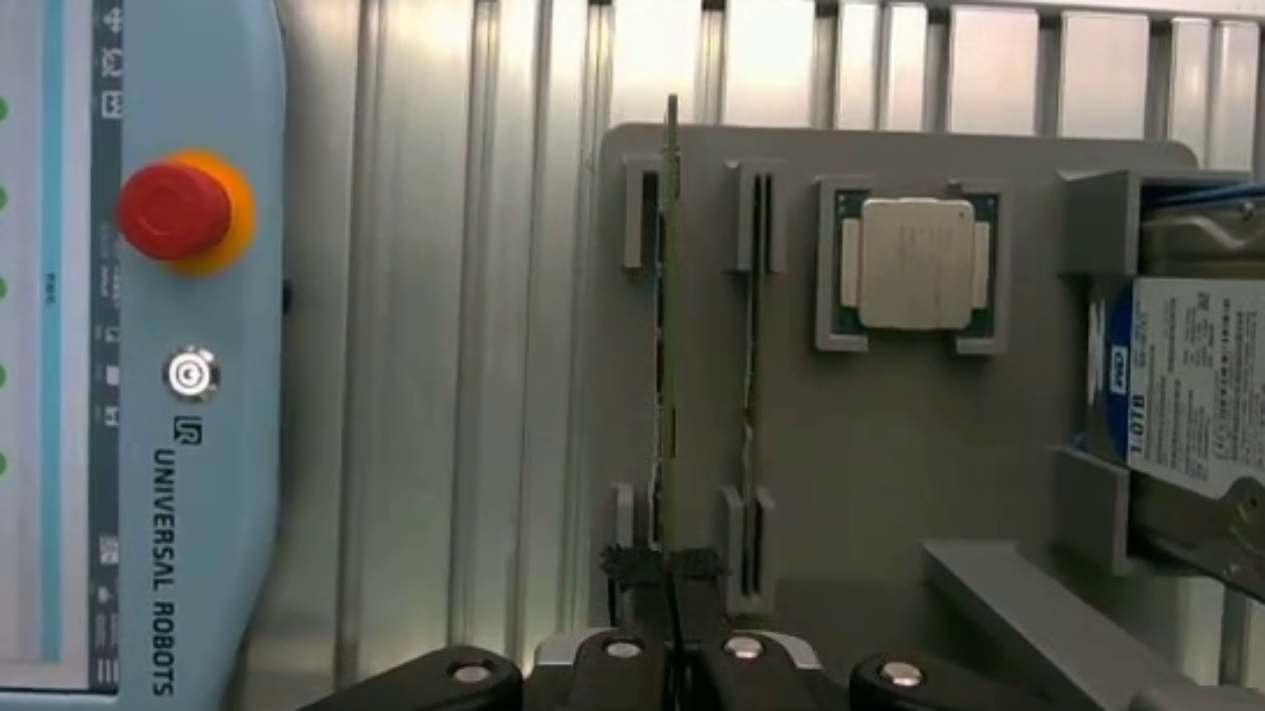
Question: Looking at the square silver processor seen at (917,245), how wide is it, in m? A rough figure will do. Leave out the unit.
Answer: 0.04

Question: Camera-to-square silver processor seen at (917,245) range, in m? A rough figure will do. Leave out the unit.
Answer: 0.30

